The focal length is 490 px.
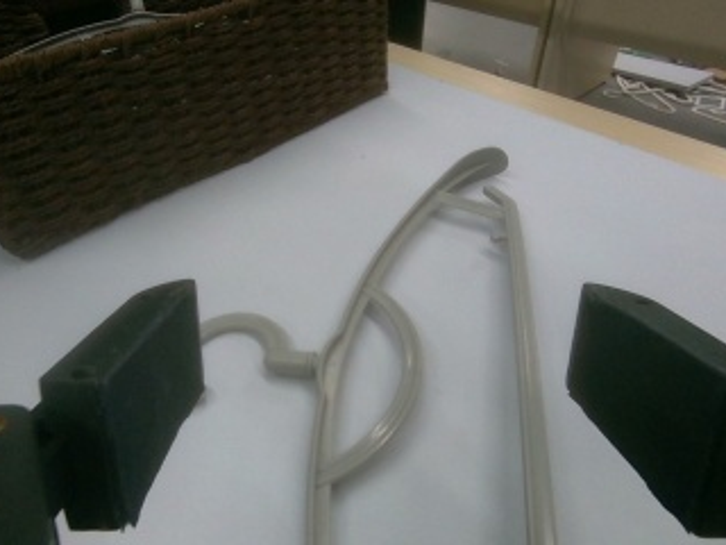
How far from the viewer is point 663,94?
6.539 ft

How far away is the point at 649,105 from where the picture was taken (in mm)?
1923

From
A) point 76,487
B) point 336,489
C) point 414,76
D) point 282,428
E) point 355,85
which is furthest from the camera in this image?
point 414,76

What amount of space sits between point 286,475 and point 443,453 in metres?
0.072

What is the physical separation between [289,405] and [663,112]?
6.906 feet

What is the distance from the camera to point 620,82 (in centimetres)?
206.2

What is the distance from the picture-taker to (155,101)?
33.9cm

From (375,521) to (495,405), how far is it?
0.270 feet

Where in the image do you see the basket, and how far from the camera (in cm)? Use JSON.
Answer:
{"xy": [141, 103], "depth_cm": 33.2}

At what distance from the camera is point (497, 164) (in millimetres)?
386

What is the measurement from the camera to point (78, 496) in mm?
67

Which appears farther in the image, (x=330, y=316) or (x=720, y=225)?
(x=720, y=225)

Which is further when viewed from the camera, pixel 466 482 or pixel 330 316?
pixel 330 316

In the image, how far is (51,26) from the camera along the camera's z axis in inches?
18.91

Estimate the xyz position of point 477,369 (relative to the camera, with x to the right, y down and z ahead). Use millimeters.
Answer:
(60, 51, 263)

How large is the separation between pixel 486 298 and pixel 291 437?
0.462 feet

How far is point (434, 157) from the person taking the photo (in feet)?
1.376

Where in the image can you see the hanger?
(393, 341)

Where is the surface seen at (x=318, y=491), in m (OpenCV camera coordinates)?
(-0.019, 0.092, 0.206)
